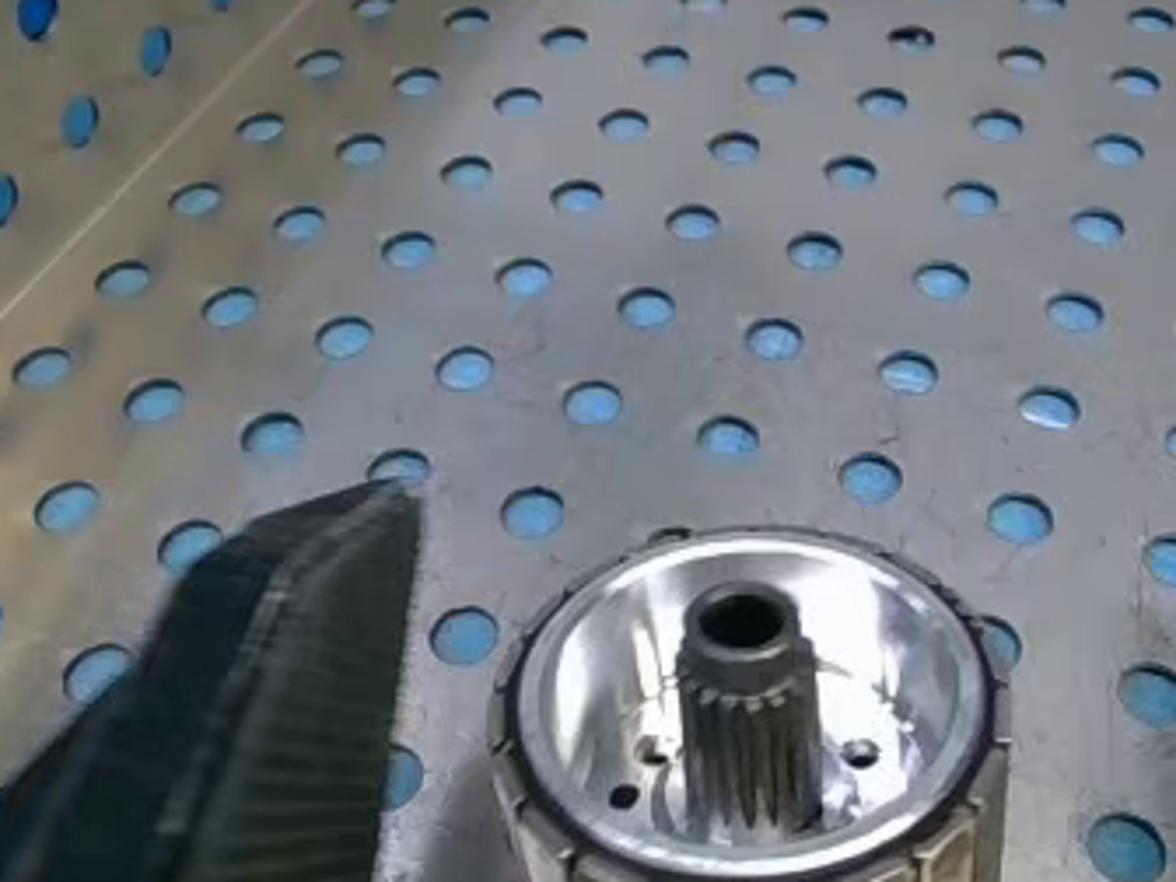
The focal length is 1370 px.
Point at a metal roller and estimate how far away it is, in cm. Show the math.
Location: (750, 729)
Edge pixels: (505, 812), (999, 812)
Apparent span = 999 - 505 = 494 px
Real span ≈ 3.5 cm
Depth = focal length * real span / apparent span = 1370 * 3.5 / 494 = 9.7 cm
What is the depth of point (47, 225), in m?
0.17
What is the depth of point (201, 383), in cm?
15.7
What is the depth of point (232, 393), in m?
0.16
